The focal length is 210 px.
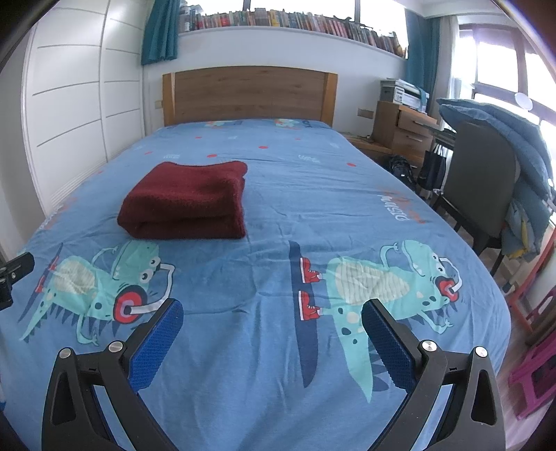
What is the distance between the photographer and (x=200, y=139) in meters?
0.974

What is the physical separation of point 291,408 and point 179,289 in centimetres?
20.4

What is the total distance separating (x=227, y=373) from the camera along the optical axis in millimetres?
184

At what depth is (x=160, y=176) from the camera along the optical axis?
0.381m

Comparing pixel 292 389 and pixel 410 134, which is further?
pixel 410 134

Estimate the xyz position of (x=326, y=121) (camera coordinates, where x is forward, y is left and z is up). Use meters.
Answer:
(1.643, -0.443, 1.030)

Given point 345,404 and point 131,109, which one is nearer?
point 345,404

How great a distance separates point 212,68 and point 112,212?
1.657 m

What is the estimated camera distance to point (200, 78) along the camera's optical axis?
1.367 m

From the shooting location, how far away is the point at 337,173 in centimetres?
66.3

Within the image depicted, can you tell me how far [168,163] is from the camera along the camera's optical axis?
0.449 meters

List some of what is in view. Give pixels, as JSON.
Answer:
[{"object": "dark chair", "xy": [479, 187]}, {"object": "blue quilt", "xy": [526, 144]}]

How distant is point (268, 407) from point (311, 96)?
1.958 m

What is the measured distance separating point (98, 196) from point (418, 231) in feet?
2.840

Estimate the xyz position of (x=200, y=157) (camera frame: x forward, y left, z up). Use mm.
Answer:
(721, 277, 302)

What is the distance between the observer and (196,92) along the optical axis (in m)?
1.437

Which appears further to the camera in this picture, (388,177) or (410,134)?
(410,134)

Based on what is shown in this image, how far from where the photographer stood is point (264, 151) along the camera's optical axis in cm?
80.2
